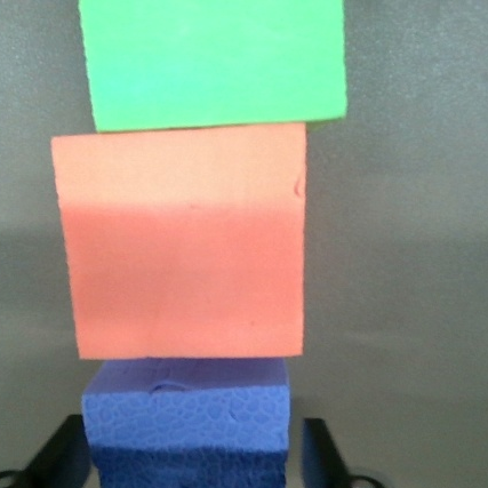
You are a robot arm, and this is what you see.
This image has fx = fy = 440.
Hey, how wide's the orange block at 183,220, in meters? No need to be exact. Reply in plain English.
To fit around the orange block at 183,220, the fingers should spread 0.06 metres.

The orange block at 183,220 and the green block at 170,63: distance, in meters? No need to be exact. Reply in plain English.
The straight-line distance between the orange block at 183,220 and the green block at 170,63 is 0.03 metres.

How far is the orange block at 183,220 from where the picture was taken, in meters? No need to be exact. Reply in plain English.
The orange block at 183,220 is at a depth of 0.10 metres.

